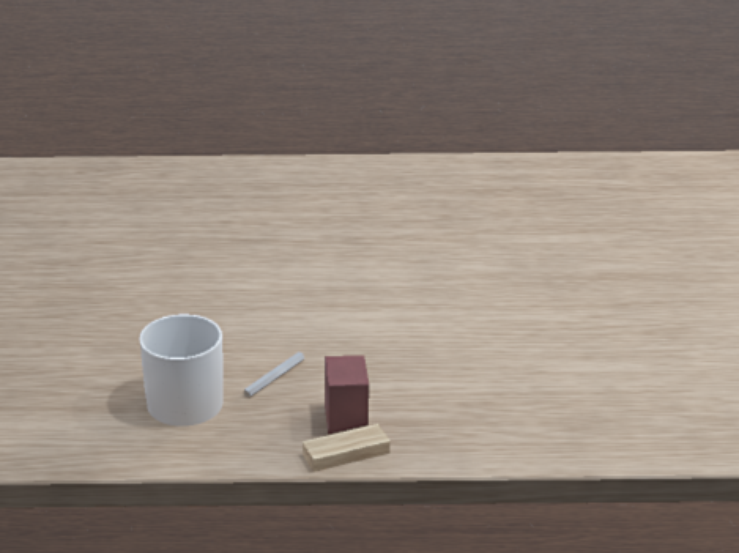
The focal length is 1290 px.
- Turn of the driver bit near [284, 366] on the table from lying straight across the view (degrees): 54
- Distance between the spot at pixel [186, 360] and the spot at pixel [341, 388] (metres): 0.14
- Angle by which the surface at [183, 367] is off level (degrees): 90
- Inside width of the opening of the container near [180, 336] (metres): 0.07
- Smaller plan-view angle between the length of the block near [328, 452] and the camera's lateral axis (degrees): 23
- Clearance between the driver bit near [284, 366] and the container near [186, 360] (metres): 0.02
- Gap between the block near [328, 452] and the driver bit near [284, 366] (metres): 0.10
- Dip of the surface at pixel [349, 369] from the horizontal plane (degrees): 0
